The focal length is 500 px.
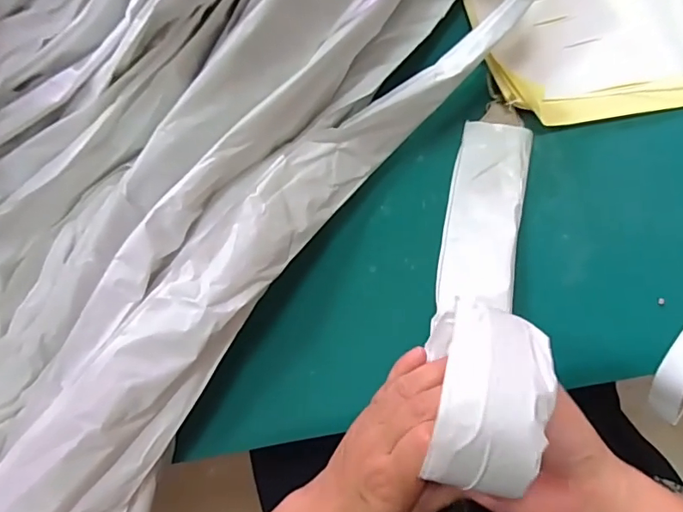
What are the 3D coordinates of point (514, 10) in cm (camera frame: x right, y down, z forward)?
(12.3, -17.4, 34.6)

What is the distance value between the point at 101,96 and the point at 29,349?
0.18 metres

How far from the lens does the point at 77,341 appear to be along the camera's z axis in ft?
1.15

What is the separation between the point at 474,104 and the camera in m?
0.40

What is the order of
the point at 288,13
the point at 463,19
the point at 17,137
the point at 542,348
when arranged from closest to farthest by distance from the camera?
the point at 542,348 → the point at 288,13 → the point at 17,137 → the point at 463,19

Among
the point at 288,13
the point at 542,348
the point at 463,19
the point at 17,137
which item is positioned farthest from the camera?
the point at 463,19

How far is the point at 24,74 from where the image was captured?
36.1cm

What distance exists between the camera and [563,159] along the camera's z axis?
38.9 centimetres

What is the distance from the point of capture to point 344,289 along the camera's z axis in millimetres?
393

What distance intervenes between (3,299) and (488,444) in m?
0.36

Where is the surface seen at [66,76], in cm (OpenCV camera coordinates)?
(-18.2, -11.9, 35.0)

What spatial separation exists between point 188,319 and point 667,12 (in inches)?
16.65

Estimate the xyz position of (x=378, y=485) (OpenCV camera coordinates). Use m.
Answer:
(0.021, 0.126, 0.274)

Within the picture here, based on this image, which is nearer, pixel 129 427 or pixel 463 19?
pixel 129 427

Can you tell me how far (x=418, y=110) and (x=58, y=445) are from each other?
13.26 inches

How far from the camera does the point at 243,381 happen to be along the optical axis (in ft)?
1.30

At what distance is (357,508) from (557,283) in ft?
0.70

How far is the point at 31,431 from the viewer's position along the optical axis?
0.34 metres

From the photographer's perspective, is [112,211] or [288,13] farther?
[112,211]

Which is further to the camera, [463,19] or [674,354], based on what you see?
[463,19]

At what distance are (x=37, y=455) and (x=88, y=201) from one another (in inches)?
6.84

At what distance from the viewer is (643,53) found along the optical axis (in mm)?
376

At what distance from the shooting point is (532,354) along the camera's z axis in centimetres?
25.4
